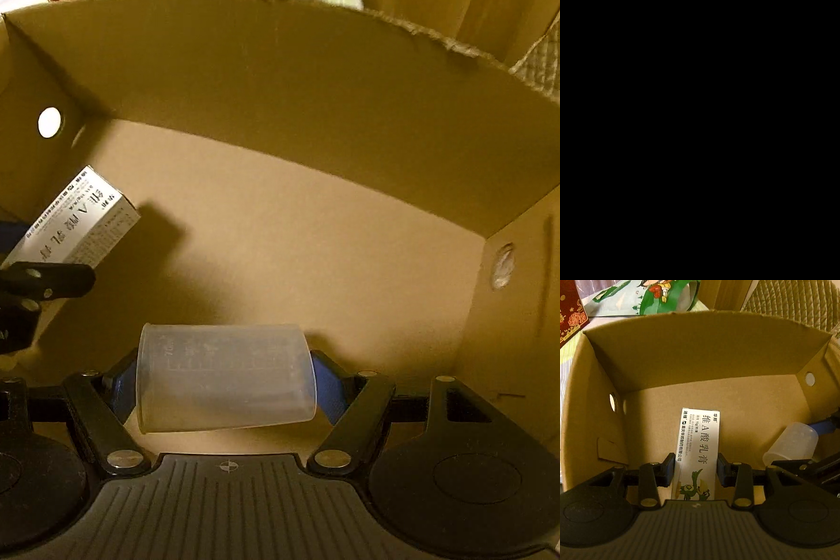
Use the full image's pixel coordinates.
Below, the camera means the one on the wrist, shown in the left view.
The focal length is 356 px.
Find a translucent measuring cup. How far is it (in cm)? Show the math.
Position in the image: (225, 375)
Edge pixels: (135, 378), (315, 378)
Apparent size = 315 - 135 = 180 px
Physical size ≈ 6.2 cm
Distance from the camera = focal length · physical size / apparent size = 356 · 6.2 / 180 = 12.3 cm
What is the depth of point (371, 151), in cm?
16.8
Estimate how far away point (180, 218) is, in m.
0.222
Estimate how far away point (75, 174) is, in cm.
24.8
